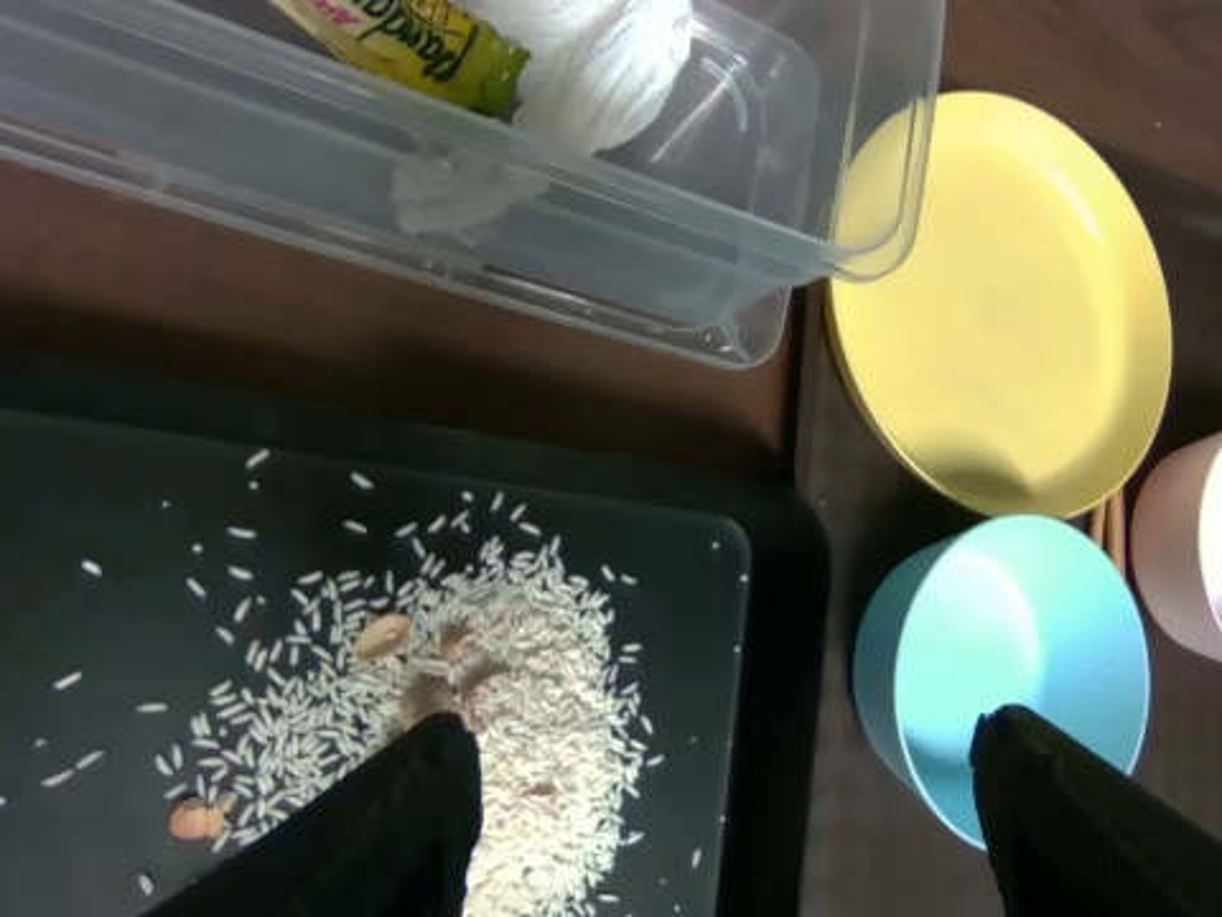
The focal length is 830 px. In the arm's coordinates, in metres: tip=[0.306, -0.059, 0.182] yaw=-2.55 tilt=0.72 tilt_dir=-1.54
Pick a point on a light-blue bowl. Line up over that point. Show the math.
Light-blue bowl: pixel (1004, 625)
Spot straight below the gripper: (468, 638)
Gap right in the picture ≈ 0.209 m
Gap up in the picture ≈ 0.001 m
Picture right, in the arm's axes = (cos(yaw), sin(yaw)) = (cos(-2.55), sin(-2.55)) = (-0.830, -0.558)
Picture up, in the arm's axes = (-sin(yaw), cos(yaw)) = (0.558, -0.830)
Move = gap right · picture right + gap up · picture up = 0.209 · (-0.830, -0.558) + 0.001 · (0.558, -0.830) = (-0.173, -0.117) m
Goal = tip + move = (0.306, -0.059) + (-0.173, -0.117) = (0.133, -0.176) m
Distance to move = √((-0.173)² + (-0.117)²) = 0.209 m
Lined up before moving (within 0.02 m)? 0.209 ≥ 0.02, so no
